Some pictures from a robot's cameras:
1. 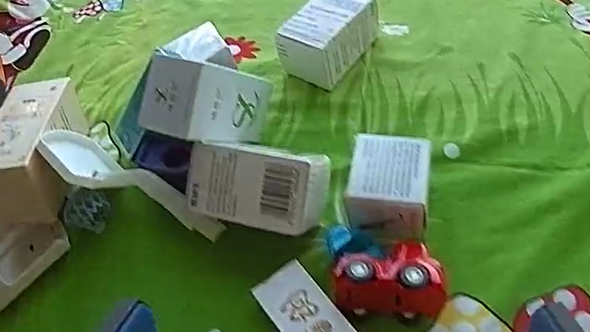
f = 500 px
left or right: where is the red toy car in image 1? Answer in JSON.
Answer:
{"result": "right"}
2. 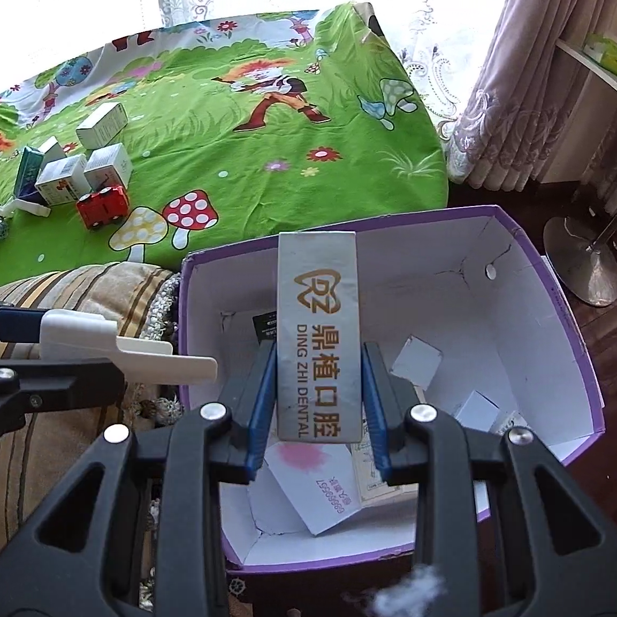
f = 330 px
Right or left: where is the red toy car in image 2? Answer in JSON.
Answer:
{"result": "left"}
